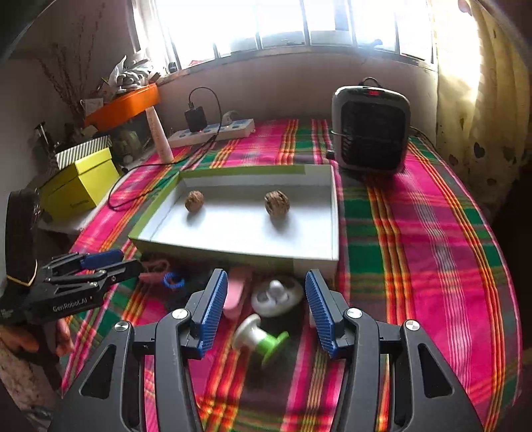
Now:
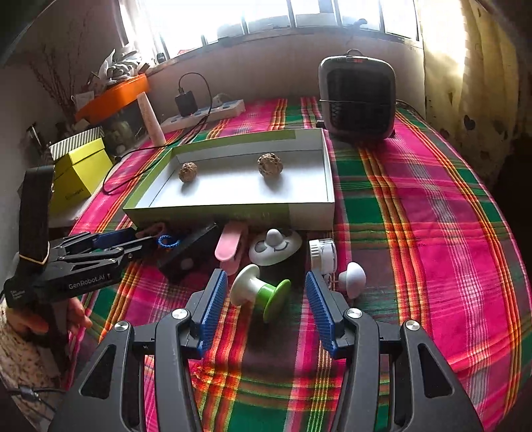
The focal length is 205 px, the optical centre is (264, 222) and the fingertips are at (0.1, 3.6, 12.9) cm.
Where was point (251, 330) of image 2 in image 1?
[249, 373]
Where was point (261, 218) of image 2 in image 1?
[265, 265]
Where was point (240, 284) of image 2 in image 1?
[242, 332]
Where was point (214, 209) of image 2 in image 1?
[219, 254]
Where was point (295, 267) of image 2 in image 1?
[295, 321]
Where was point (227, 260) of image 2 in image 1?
[230, 308]
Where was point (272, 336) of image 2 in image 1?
[269, 377]
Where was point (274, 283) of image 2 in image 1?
[274, 333]
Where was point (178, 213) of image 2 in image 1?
[182, 251]
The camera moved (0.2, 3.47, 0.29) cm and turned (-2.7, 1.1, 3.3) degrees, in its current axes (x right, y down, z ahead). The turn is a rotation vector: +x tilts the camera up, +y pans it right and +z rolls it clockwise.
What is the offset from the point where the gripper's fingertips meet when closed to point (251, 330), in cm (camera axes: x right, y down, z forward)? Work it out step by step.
In image 1: (249, 373)
Lens distortion: too large to triangulate
Estimated depth ~ 13.5 cm
Right of the camera ~ -1.0 cm
Down from the camera ~ 7.8 cm
Offset = (right, down, depth) - fingertips = (-1.0, 7.8, 13.5) - (0.1, 3.6, 12.9) = (-1.1, 4.2, 0.6) cm
Between the fingers? no
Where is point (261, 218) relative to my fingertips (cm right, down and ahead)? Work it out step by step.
In image 1: (265, 265)
Lens distortion: small
Without the rotation = (265, 265) rotated by (2.7, -1.1, -3.3) degrees = (263, 255)
Disparity in y = 255 - 218 = 37 px
Pixels from centre = 255 - 222 = 33 px
Depth = (focal length * move down - pixels from centre * move ahead) / disparity = (205 * 3.47 - 33 * 0.29) / 37 = (711.35 - 9.57) / 37 = 701.78 / 37 = 19.0 cm
Right of the camera = (x - centre x) * depth / focal length = (261 - 264) * 19.0 / 205 = -0.3 cm
Down from the camera = (y - centre y) * depth / focal length = (218 - 222) * 19.0 / 205 = -0.4 cm
Offset = (right, down, depth) - fingertips = (-0.3, -0.4, 19.0) - (0.1, 3.6, 12.9) = (-0.4, -4.0, 6.1) cm
Between the fingers? no
